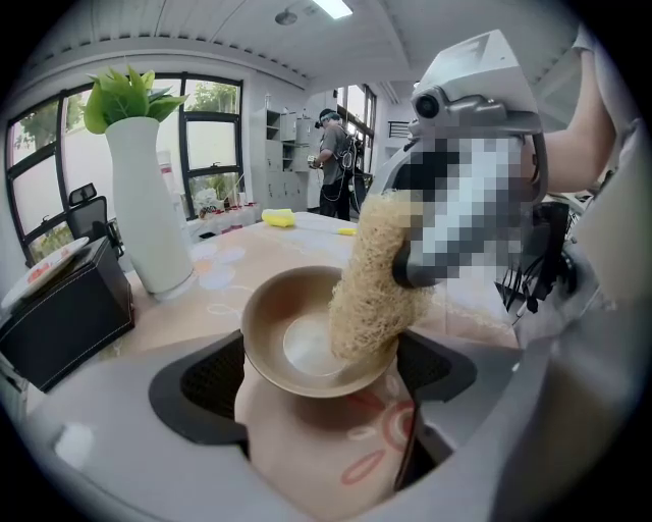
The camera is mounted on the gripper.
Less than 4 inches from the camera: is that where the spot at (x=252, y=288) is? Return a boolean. false
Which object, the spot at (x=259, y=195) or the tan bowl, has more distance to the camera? the spot at (x=259, y=195)
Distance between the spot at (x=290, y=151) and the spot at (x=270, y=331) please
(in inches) 112.4 inches
